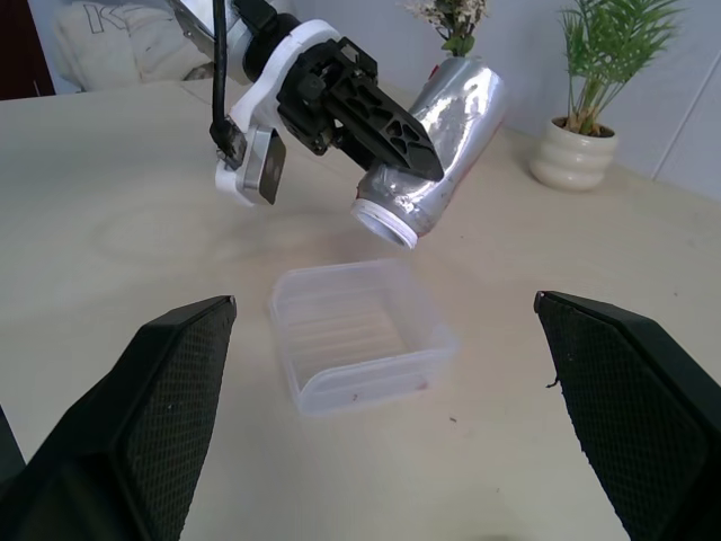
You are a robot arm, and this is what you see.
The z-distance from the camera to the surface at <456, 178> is 272 mm.
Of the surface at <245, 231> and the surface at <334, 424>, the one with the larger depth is the surface at <245, 231>.
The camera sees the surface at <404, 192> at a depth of 262 mm.
